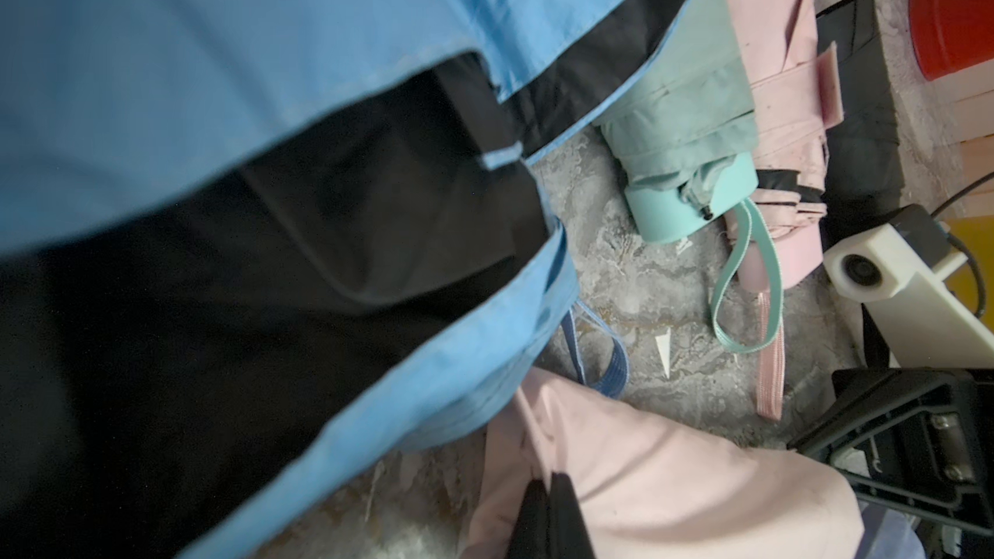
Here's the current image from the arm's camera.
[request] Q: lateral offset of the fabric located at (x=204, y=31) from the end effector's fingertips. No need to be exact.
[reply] 1 in to the left to line up with the fabric located at (x=204, y=31).
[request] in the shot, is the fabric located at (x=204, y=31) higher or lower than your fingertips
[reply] In the shot, the fabric located at (x=204, y=31) appears higher than the fingertips.
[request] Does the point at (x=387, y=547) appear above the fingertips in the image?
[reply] No.
